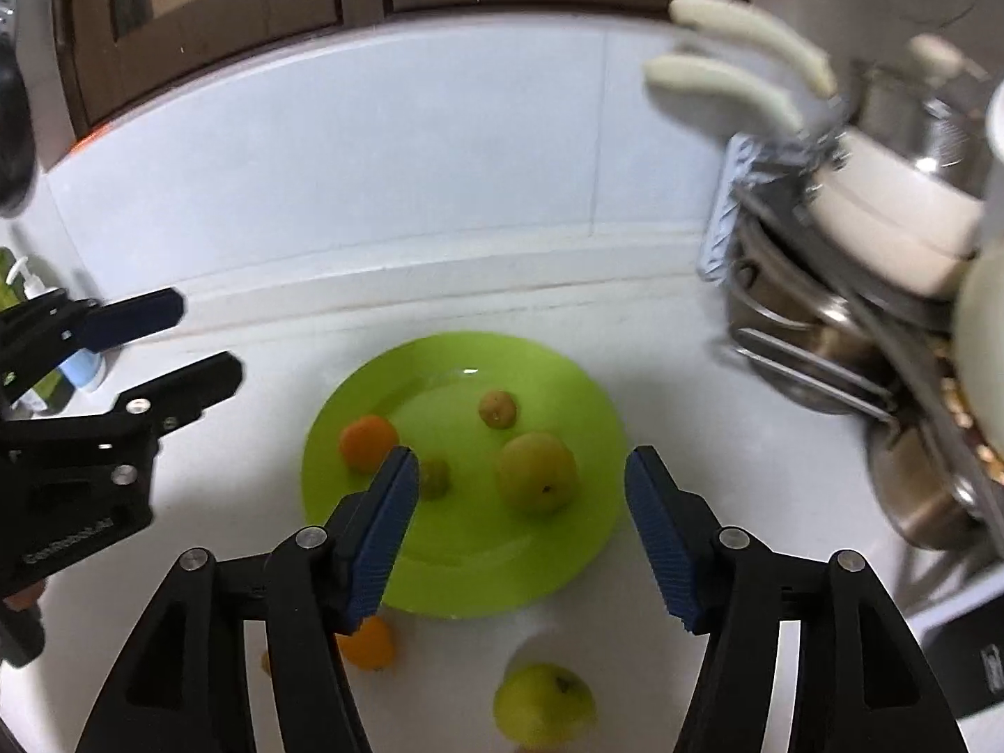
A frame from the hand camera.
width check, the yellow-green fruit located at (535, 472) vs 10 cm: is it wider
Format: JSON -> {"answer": false}
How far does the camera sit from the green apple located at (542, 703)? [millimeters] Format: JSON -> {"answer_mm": 141}
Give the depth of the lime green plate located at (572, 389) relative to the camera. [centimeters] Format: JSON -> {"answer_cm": 30.8}
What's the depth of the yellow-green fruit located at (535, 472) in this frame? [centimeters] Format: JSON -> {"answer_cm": 23.0}
